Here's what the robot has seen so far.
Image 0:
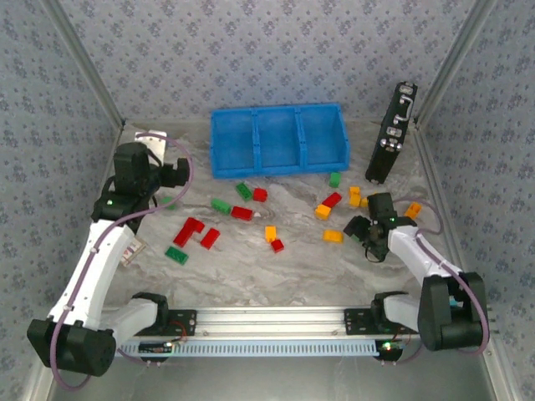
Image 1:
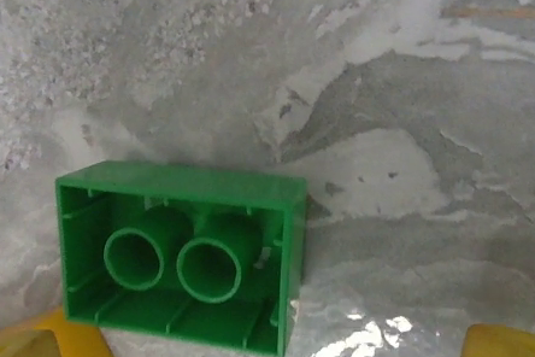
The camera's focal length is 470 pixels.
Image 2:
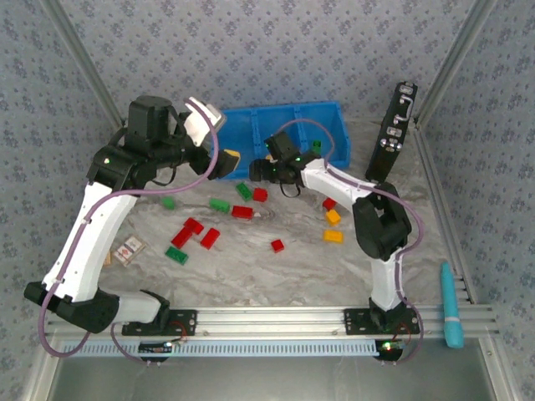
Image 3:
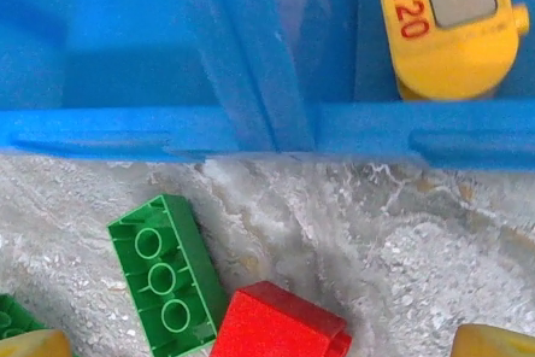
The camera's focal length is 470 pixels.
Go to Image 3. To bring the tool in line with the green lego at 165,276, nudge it left.
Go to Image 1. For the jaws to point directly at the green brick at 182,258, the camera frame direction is up.
